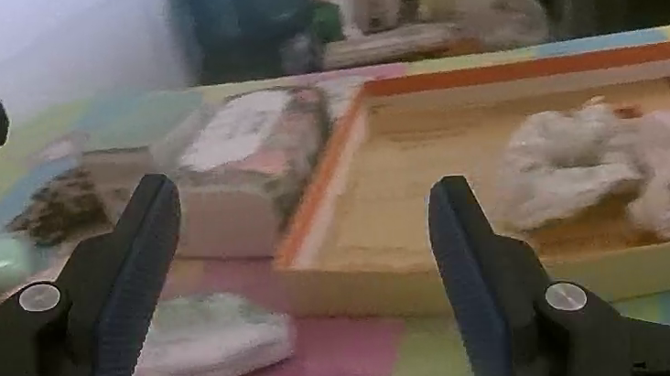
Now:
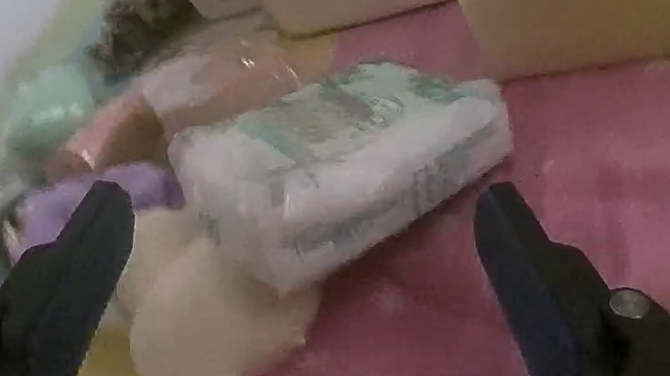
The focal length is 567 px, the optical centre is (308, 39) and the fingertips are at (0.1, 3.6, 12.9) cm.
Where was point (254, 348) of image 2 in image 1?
out of view
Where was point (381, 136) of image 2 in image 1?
[218, 333]
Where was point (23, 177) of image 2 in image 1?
out of view
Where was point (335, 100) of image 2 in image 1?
[196, 309]
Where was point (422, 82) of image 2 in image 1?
[248, 309]
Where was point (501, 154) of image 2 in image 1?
[285, 353]
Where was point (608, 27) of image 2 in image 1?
[359, 297]
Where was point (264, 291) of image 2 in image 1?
out of view
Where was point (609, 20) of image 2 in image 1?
[360, 294]
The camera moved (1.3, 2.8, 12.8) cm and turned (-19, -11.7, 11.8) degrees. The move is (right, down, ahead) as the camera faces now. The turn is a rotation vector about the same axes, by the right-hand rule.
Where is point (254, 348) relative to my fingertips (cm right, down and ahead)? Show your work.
In image 1: out of view, so can't triangulate
Depth by eye ≈ 11.3 cm
Right of the camera ≈ -1.2 cm
Down from the camera ≈ 6.9 cm
From the fingertips = (right, down, depth) − fingertips = (-1.2, 6.9, 11.3) − (0.1, 3.6, 12.9) = (-1.3, 3.3, -1.6) cm
Between the fingers? no
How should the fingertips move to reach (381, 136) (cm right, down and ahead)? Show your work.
In image 1: (218, 333)
Lens distortion: too large to triangulate
Depth by eye ≈ 12.8 cm
Right of the camera = (x − centre x) × depth ÷ focal length = (381 − 308) × 12.8 ÷ 567 = 1.6 cm
Down from the camera = (y − centre y) × depth ÷ focal length = (136 − 39) × 12.8 ÷ 567 = 2.2 cm
From the fingertips = (right, down, depth) − fingertips = (1.6, 2.2, 12.8) − (0.1, 3.6, 12.9) = (1.5, -1.4, -0.1) cm
Between the fingers? maybe
